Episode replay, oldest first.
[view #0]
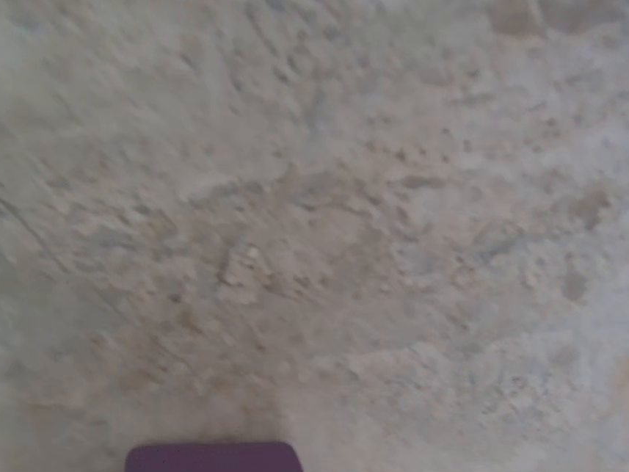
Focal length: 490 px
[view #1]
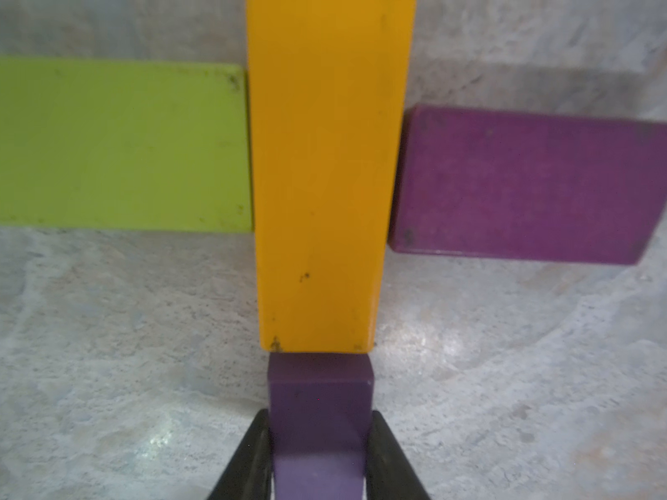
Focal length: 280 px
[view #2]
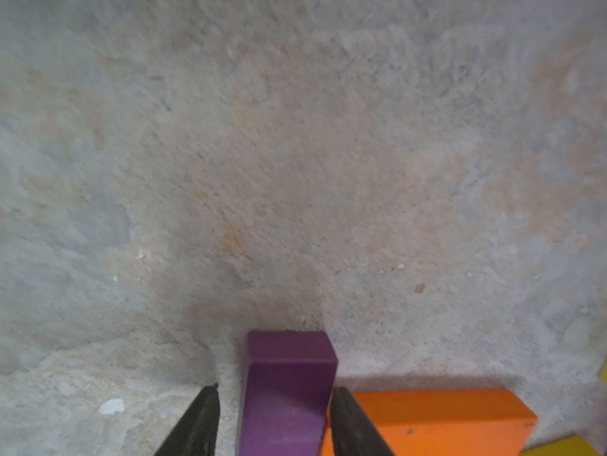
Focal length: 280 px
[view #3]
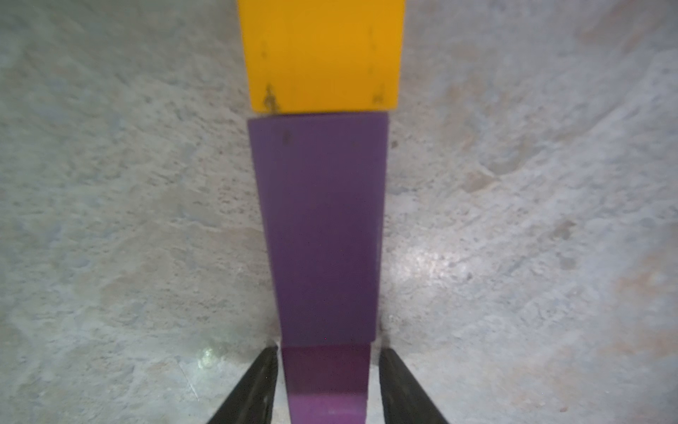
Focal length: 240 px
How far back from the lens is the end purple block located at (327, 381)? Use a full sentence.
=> The camera sees the end purple block located at (327, 381) at a depth of 80 millimeters.
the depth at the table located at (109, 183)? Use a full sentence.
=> The camera's distance to the table located at (109, 183) comes out to 66 millimeters.
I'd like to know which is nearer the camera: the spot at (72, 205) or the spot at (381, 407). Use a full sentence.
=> The nearer to the camera, of the spot at (72, 205) and the spot at (381, 407), is the spot at (72, 205).
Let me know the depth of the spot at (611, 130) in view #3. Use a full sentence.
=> The spot at (611, 130) in view #3 has a depth from the camera of 62 millimeters.
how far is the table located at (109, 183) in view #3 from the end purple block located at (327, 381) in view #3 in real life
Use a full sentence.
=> The distance separating the end purple block located at (327, 381) in view #3 and the table located at (109, 183) in view #3 is roughly 86 millimeters.
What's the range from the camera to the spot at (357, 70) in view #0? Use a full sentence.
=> The scene depth at the spot at (357, 70) in view #0 is 75 millimeters.
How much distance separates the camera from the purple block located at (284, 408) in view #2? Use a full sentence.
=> The z-distance from the camera to the purple block located at (284, 408) in view #2 is 82 millimeters.
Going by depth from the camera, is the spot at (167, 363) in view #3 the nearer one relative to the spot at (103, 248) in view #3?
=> no
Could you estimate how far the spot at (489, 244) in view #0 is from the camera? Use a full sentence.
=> The spot at (489, 244) in view #0 appears at a camera distance of 88 millimeters.
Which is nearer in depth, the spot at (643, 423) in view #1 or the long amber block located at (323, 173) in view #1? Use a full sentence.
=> Measured from the camera, the closer of the spot at (643, 423) in view #1 and the long amber block located at (323, 173) in view #1 is the long amber block located at (323, 173) in view #1.
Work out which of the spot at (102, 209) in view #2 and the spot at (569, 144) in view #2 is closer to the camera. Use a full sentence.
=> Comparing how far the spot at (102, 209) in view #2 and the spot at (569, 144) in view #2 are from the camera, the nearer is the spot at (102, 209) in view #2.
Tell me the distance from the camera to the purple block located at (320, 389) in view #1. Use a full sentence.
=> The depth of the purple block located at (320, 389) in view #1 is 71 millimeters.
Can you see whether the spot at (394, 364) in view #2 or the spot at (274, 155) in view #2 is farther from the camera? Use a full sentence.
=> Checking the spot at (394, 364) in view #2 against the spot at (274, 155) in view #2, the farther from the camera turns out to be the spot at (394, 364) in view #2.
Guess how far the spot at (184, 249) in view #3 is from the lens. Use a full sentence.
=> Measured from the camera, the spot at (184, 249) in view #3 is 74 millimeters away.
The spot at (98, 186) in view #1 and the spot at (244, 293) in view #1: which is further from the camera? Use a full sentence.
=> Out of the spot at (98, 186) in view #1 and the spot at (244, 293) in view #1, the one further from the camera is the spot at (244, 293) in view #1.
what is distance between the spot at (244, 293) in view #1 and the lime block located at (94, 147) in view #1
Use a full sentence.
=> Between the spot at (244, 293) in view #1 and the lime block located at (94, 147) in view #1, the distance is 45 millimeters.
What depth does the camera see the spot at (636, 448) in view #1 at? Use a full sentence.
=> The camera is separated from the spot at (636, 448) in view #1 by 106 millimeters.
